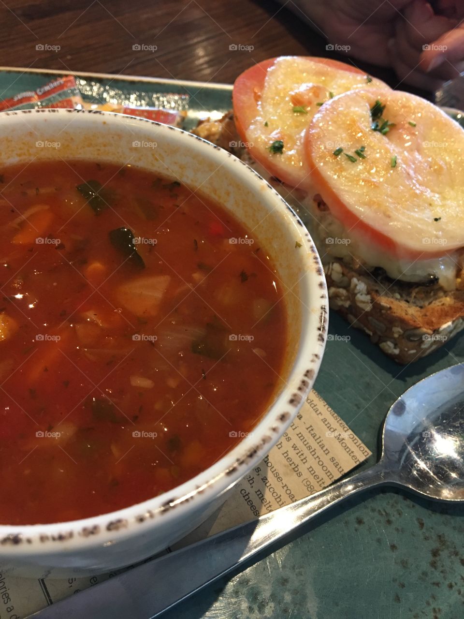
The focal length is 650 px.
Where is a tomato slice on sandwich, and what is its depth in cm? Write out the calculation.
Pixel: (288, 108)
Edge pixels: (251, 155), (328, 60)
Span in the image = √((328 − 251)² + (155 − 60)²) = 122 px
Physical span ≈ 5.0 cm
Depth = focal length × physical span / span in the image = 650 × 5.0 / 122 = 26.6 cm
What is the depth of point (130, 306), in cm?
18.6
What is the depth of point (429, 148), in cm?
25.6
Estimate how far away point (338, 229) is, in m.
0.25
